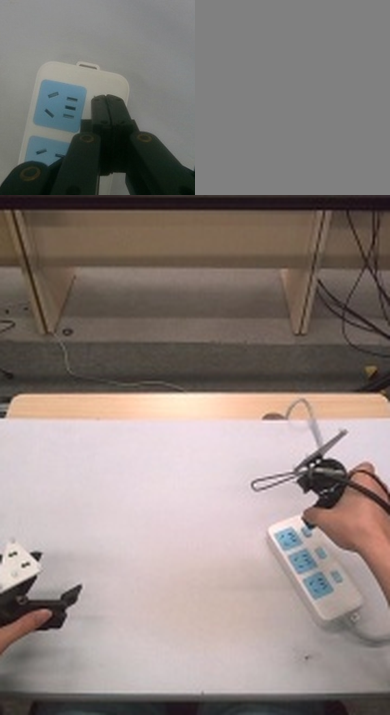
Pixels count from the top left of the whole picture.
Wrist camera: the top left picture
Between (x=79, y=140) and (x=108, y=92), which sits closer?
(x=79, y=140)

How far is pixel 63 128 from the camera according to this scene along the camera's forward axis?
0.129m

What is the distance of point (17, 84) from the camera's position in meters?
0.156

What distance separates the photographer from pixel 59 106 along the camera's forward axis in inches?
5.10

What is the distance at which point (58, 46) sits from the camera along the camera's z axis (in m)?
0.160

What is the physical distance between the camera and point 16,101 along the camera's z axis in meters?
0.156

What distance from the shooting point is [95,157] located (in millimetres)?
61

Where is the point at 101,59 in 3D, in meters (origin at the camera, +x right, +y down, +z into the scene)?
(0.004, -0.035, 0.162)

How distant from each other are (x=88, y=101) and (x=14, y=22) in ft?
0.338

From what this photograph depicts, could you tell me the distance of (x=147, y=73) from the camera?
16.5cm

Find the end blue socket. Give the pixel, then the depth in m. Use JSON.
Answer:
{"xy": [60, 106], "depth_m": 0.130}

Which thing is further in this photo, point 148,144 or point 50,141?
point 50,141

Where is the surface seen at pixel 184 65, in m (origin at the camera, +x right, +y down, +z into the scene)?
(0.081, -0.030, 0.168)

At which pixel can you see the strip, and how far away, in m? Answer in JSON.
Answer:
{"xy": [52, 73], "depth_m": 0.131}

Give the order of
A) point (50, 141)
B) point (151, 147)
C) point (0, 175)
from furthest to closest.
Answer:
point (0, 175) > point (50, 141) > point (151, 147)

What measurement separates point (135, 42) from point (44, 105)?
101 millimetres

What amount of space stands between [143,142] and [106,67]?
0.341 feet

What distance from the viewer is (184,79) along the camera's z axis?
16.7 centimetres

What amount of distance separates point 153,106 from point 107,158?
99 millimetres
